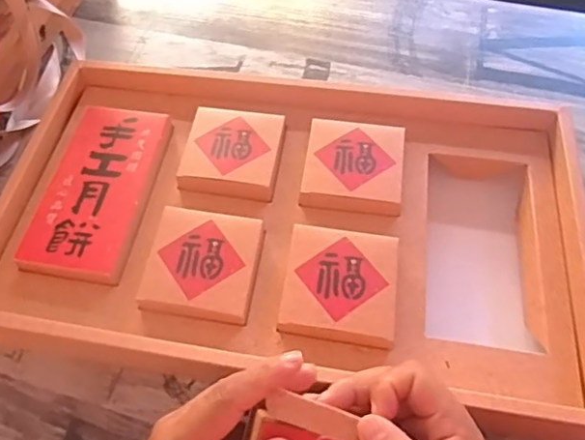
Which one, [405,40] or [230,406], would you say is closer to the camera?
[230,406]

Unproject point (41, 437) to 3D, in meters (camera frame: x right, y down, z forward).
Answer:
(-0.190, 0.163, 0.440)

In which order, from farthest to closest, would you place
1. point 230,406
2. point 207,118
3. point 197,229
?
point 207,118, point 197,229, point 230,406

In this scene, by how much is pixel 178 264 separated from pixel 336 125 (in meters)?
0.19

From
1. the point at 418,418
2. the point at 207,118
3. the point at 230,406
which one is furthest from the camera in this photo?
the point at 207,118

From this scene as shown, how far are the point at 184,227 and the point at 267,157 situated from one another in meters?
0.10

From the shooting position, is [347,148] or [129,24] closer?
[347,148]

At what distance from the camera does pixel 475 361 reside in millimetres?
432

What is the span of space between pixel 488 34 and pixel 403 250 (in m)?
0.33

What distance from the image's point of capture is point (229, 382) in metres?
0.33

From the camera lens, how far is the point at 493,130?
1.752 ft

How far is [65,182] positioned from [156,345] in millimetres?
183

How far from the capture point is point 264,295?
0.46 m

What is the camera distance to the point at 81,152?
51.6 centimetres

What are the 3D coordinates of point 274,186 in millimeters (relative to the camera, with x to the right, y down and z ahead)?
(-16, -31, 512)

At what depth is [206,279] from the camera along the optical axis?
447mm

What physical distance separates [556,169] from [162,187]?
349 mm

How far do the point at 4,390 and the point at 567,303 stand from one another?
0.44m

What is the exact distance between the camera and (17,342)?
480 millimetres

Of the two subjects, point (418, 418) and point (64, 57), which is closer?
point (418, 418)

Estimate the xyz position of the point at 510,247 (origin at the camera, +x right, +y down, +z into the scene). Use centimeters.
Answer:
(18.9, 2.2, 51.8)

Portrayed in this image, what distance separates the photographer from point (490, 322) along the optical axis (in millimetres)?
481

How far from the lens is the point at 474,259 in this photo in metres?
0.52
